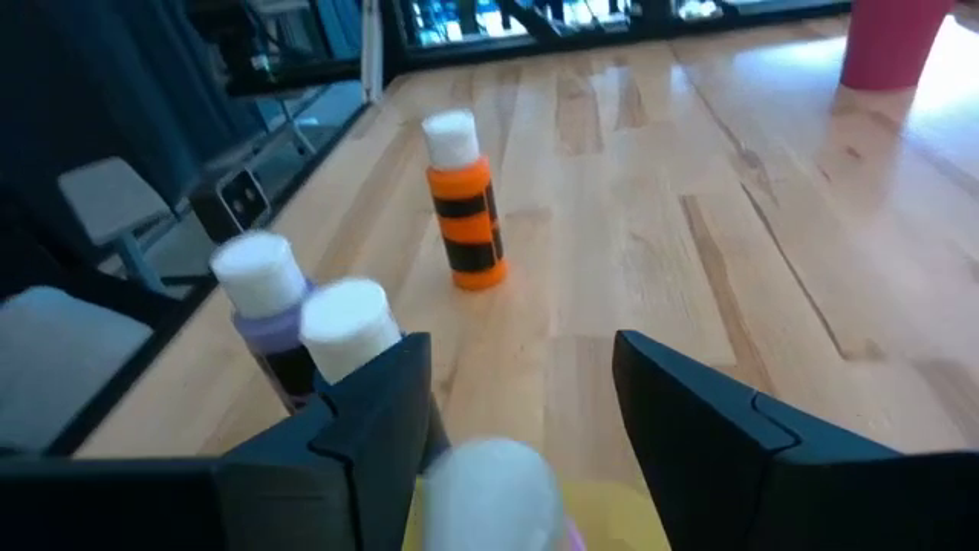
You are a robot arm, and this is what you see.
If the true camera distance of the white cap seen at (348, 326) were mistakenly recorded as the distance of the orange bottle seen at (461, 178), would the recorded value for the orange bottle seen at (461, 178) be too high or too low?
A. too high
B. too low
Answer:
B.
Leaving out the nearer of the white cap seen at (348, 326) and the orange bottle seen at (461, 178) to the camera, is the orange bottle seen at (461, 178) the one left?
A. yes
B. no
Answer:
A.
